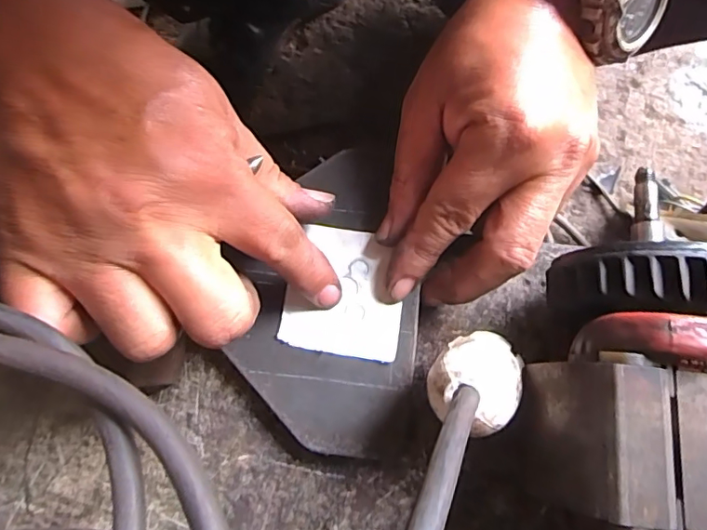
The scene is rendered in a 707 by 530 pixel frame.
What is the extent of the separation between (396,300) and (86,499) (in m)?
0.169

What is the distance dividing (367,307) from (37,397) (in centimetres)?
16.7

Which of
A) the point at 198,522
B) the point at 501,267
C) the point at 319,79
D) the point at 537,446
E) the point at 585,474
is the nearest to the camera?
the point at 198,522

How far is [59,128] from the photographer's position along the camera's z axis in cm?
17.0

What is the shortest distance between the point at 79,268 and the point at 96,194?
2.6cm

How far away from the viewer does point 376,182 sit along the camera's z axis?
0.832ft

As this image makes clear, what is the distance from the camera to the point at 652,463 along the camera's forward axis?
158 millimetres

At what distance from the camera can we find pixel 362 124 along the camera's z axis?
600 millimetres

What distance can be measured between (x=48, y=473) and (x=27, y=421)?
27 millimetres

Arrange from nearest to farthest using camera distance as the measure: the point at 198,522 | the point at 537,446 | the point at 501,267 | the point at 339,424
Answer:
1. the point at 198,522
2. the point at 537,446
3. the point at 501,267
4. the point at 339,424

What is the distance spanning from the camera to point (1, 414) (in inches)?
10.16

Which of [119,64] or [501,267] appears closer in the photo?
[119,64]

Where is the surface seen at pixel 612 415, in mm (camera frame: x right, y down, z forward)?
(81, 47, 163)

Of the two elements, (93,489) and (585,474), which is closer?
(585,474)

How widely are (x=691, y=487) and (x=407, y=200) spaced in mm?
143

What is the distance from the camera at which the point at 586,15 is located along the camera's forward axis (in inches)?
8.20

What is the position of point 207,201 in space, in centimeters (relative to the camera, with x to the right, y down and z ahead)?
(-5.0, -2.2, 18.0)

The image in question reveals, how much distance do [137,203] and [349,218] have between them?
0.109 meters

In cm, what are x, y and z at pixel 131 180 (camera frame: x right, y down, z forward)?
(-7.1, -2.7, 16.7)

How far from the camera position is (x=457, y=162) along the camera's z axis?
20.8 centimetres

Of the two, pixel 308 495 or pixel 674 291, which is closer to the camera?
pixel 674 291

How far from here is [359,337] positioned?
0.241 m

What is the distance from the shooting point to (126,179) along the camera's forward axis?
16.7cm
